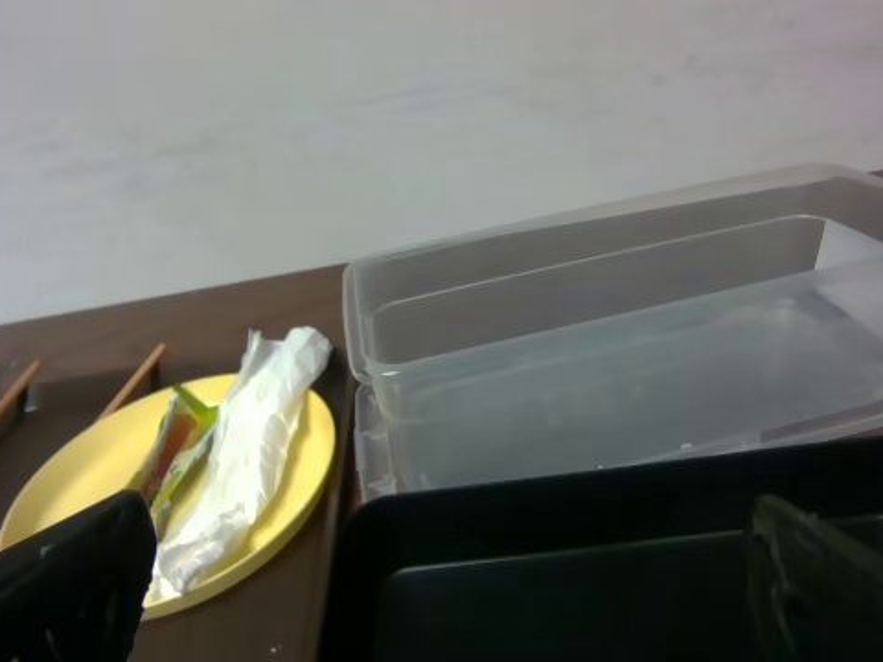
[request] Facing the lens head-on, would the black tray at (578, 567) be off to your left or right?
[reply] left
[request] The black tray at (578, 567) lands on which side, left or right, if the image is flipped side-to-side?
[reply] left
